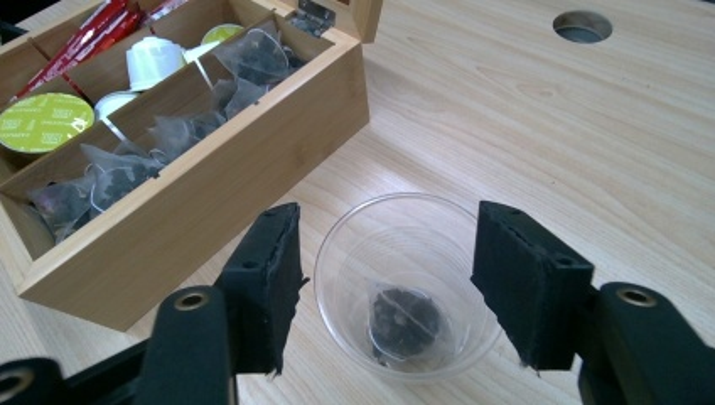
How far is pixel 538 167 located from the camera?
10.23 inches

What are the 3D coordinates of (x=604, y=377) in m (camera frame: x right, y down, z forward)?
(0.044, 0.031, 0.064)

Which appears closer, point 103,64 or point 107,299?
point 107,299

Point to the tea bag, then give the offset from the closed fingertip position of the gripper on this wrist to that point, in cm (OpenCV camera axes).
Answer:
[405, 321], offset (1.8, 6.0, 9.2)

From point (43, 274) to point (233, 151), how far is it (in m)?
0.11

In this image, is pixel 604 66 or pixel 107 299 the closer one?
pixel 107 299

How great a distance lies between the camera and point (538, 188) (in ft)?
0.83

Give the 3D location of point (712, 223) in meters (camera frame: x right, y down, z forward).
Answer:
(0.220, 0.013, 0.226)

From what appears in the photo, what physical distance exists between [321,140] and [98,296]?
0.17 metres

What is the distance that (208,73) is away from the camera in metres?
0.26

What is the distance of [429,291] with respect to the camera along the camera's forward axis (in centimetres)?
22.2

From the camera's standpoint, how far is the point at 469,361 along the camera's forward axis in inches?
7.83

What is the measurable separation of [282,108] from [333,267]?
4.09 inches

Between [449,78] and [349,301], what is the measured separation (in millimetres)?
209

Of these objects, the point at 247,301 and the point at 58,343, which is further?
the point at 58,343

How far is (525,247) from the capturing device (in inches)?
3.08

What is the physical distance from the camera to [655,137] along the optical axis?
0.862 ft

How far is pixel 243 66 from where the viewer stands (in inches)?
9.61
